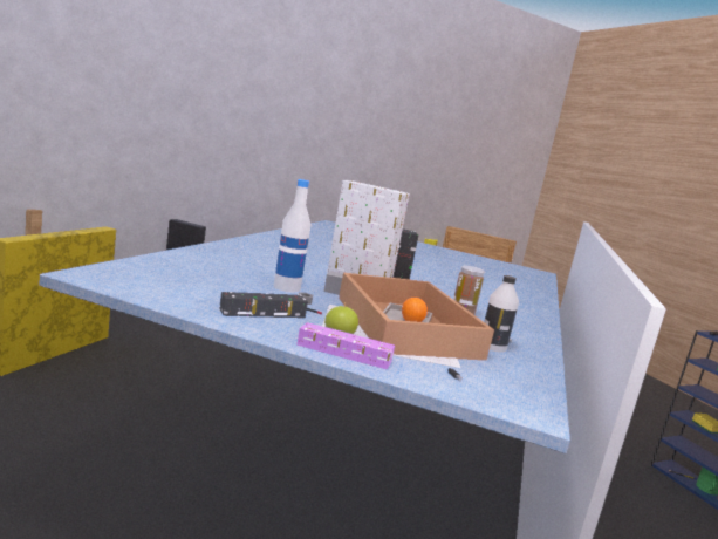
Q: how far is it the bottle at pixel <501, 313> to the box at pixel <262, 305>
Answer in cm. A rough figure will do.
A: ~56 cm
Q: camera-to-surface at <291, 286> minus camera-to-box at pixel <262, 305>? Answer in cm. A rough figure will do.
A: 24 cm more distance.
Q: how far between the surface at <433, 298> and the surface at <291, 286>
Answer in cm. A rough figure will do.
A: Estimated: 39 cm.
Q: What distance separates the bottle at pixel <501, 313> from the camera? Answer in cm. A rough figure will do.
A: It's roughly 129 cm from the lens.
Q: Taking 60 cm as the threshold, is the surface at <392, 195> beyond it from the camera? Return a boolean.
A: True
